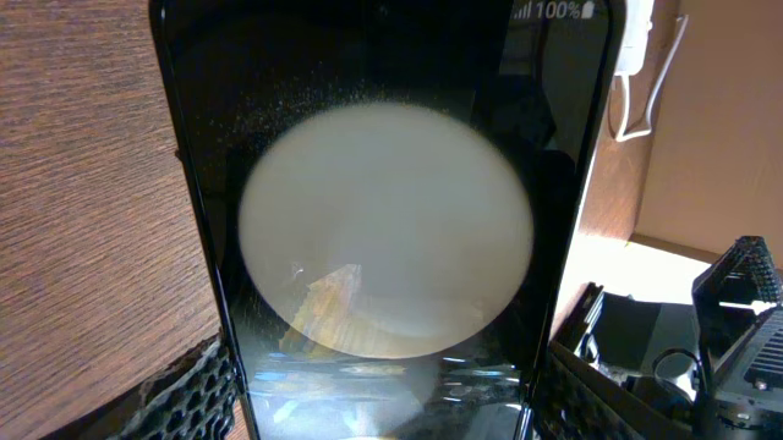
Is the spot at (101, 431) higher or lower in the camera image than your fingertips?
lower
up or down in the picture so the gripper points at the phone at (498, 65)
up
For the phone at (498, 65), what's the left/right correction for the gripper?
right 2.0 centimetres
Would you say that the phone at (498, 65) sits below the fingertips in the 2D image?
no
